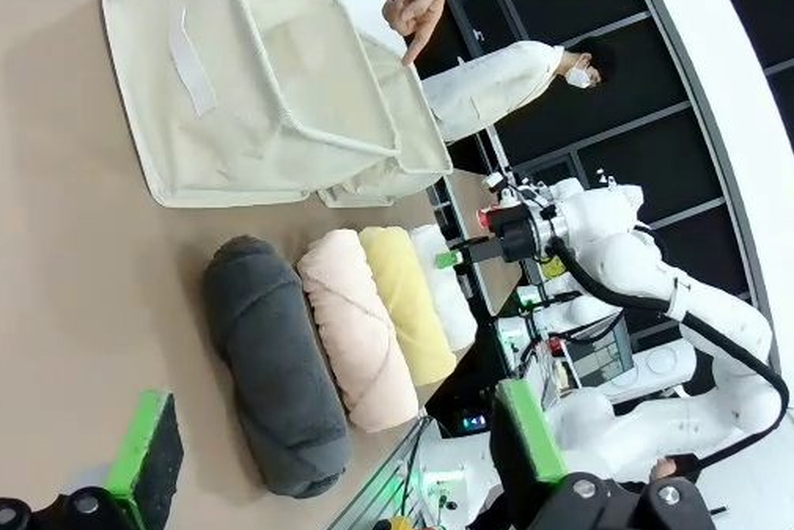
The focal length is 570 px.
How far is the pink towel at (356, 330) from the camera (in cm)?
59.2
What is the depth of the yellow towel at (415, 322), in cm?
74.9
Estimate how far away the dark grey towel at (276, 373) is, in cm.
45.4
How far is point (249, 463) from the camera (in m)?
0.434
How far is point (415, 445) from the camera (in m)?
1.067
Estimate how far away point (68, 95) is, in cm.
39.1
